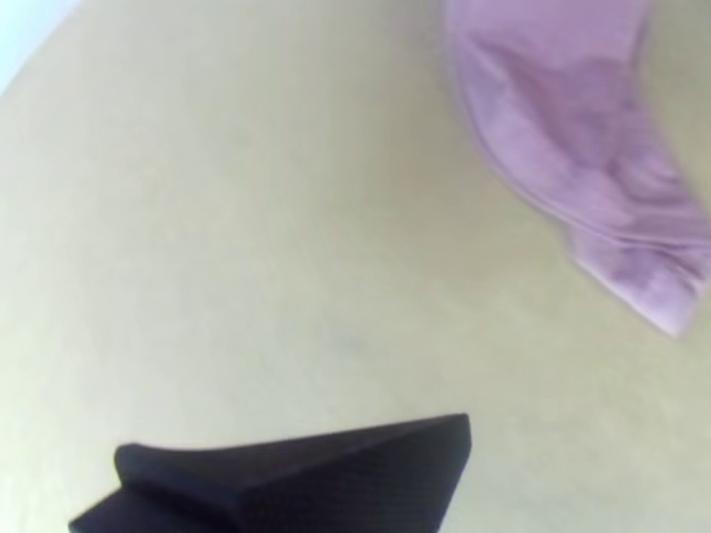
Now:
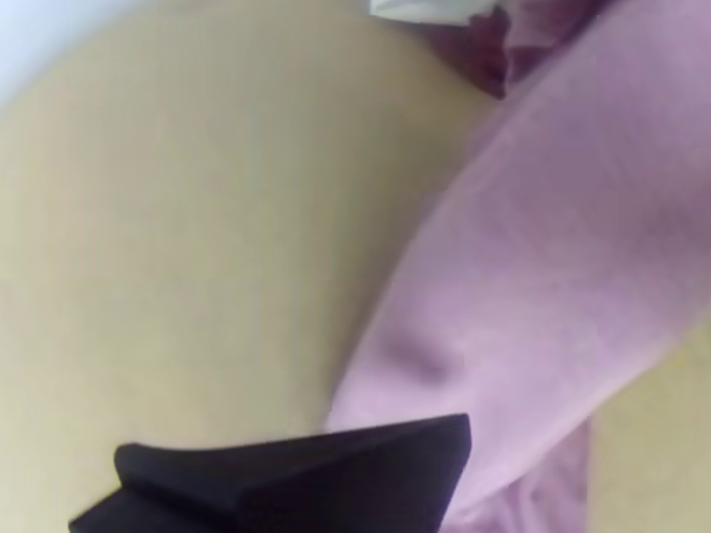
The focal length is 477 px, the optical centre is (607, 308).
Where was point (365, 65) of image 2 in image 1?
out of view
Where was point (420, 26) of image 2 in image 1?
out of view
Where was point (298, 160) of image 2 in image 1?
out of view
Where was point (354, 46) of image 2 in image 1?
out of view
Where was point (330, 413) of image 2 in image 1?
[348, 76]
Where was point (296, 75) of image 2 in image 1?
out of view
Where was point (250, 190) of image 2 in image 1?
out of view
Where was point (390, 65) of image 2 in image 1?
out of view
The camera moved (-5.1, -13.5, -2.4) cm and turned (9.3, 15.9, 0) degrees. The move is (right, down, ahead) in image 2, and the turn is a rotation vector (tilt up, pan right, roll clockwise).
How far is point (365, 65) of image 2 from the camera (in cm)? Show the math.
In image 1: out of view, so can't triangulate
Depth by eye ~ 28.7 cm
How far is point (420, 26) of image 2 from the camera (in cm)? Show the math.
In image 1: out of view, so can't triangulate
Depth by eye ~ 33.9 cm
